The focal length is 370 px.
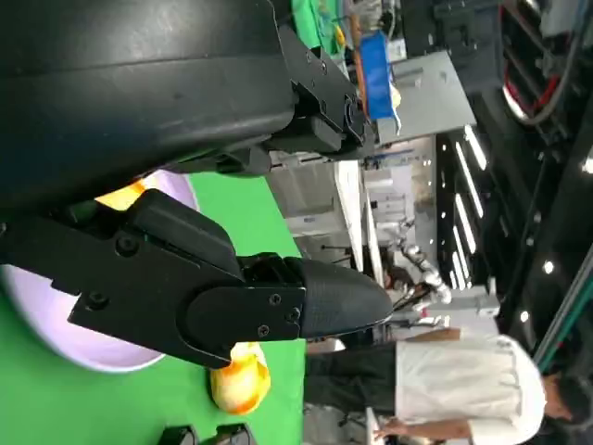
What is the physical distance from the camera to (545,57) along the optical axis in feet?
14.070

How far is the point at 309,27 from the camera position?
2.851ft

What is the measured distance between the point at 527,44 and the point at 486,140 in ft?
4.532

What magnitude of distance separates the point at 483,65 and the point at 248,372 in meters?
2.236

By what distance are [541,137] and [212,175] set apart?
519.1 cm

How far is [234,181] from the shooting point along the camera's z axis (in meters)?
0.532

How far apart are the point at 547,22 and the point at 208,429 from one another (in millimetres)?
4999

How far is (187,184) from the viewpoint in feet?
1.162

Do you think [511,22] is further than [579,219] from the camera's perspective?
Yes

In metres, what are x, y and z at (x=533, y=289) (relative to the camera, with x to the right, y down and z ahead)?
(2.791, 0.797, 4.356)

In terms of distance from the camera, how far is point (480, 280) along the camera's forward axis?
550.0 cm

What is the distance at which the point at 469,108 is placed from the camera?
134.8 cm

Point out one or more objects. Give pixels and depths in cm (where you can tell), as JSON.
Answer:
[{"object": "plate", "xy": [64, 337], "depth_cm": 21.5}, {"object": "person", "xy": [462, 376]}]

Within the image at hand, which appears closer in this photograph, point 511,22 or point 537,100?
point 537,100

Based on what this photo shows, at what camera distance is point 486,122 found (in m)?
5.542

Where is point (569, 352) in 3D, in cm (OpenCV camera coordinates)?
(283.4, 137.0, 381.6)

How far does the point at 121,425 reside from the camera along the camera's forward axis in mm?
268

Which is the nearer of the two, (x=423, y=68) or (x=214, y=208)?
(x=214, y=208)
